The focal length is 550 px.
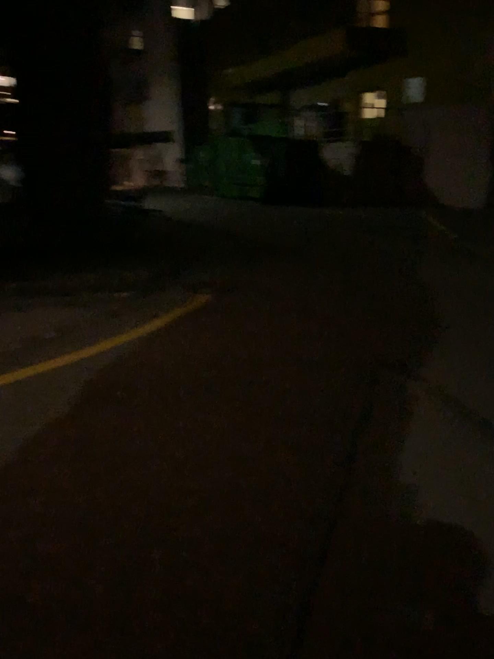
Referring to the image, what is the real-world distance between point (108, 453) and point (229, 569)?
107 centimetres

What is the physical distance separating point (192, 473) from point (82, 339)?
2.30 metres

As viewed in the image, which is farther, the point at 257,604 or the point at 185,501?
the point at 185,501

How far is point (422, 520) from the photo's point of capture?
7.91 feet

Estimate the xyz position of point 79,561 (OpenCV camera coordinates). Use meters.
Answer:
(-0.64, 0.92, 2.12)

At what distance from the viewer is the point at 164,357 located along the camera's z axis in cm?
432

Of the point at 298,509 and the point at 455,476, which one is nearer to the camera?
the point at 298,509

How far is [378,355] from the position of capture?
4383 mm

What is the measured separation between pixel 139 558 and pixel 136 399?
5.01 feet

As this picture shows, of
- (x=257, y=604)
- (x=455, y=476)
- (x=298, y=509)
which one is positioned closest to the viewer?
(x=257, y=604)

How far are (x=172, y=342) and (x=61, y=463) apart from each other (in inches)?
78.3

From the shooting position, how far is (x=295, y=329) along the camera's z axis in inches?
197

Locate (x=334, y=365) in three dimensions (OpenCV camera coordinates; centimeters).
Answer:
(67, 33, 418)

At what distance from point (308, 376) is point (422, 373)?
33.5 inches

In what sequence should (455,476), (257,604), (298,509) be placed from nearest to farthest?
(257,604) → (298,509) → (455,476)

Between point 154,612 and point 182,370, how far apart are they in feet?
7.48

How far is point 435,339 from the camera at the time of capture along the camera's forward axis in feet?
15.6

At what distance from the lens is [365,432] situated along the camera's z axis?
3.19 metres

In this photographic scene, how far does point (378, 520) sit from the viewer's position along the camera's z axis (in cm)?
241

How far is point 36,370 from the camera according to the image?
156 inches

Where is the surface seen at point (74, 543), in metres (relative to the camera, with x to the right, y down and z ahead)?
(-0.69, 0.89, 2.21)

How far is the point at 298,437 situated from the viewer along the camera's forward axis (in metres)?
3.11
